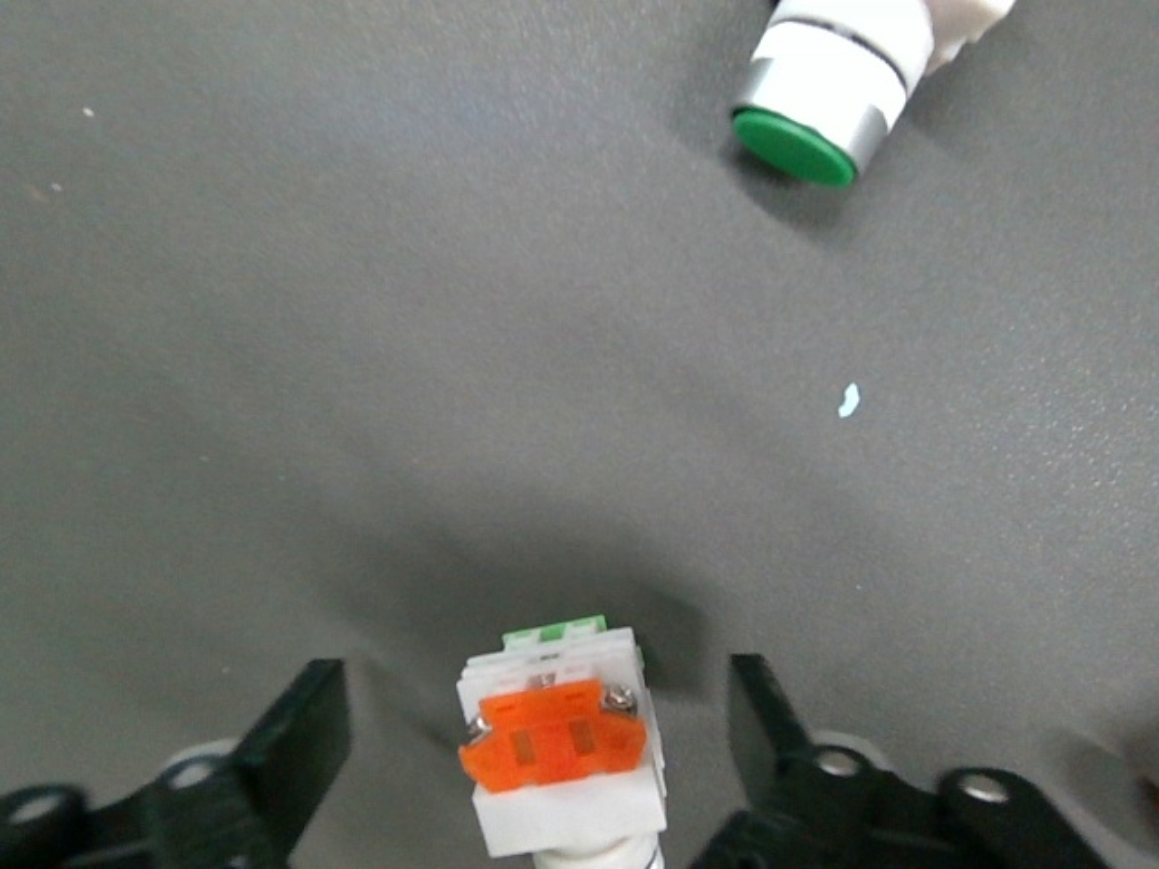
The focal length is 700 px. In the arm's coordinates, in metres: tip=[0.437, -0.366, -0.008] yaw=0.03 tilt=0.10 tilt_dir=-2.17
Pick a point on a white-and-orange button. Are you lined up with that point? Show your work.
White-and-orange button: pixel (560, 759)
Where the gripper would land: (540, 707)
Offset right in the picture ≈ 0.007 m
Offset up in the picture ≈ 0.007 m, after correcting for the viewing angle (in raw pixels, the point is below the landing spot)
Picture right, in the arm's axes = (cos(yaw), sin(yaw)) = (cos(0.03), sin(0.03)) = (1.000, 0.030)
Picture up, in the arm's axes = (-sin(yaw), cos(yaw)) = (-0.030, 1.000)
Move = offset right * picture right + offset up * picture up = 0.007 * (1.000, 0.030) + 0.007 * (-0.030, 1.000) = (0.007, 0.007) m
Target = tip + move = (0.437, -0.366) + (0.007, 0.007) = (0.444, -0.359) m
Length of the move = sqrt(0.007^2 + 0.007^2) = 0.010 m
Lined up (within 0.02 m)? 0.010 < 0.02, so yes
